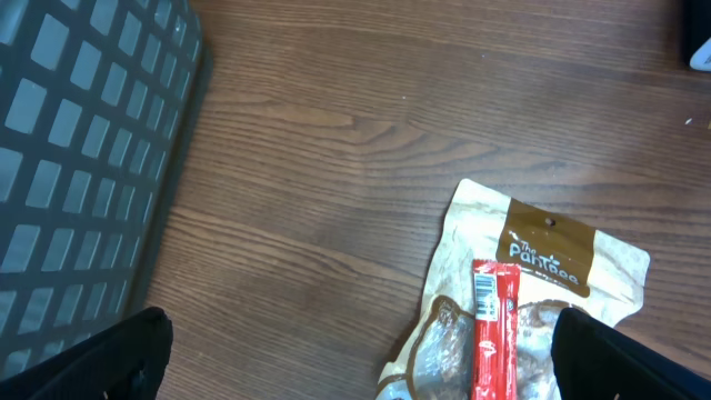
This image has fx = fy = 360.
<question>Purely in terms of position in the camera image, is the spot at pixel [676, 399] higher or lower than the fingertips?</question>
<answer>The spot at pixel [676, 399] is lower in the camera image.</answer>
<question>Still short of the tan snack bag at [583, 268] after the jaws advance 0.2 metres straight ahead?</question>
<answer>No.</answer>
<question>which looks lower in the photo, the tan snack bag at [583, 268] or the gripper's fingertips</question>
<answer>The gripper's fingertips are lower in the photo.</answer>
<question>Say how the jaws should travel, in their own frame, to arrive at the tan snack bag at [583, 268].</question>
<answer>It's 0.171 metres to the right, 0.093 metres down and 0.151 metres forward in the gripper's frame.</answer>
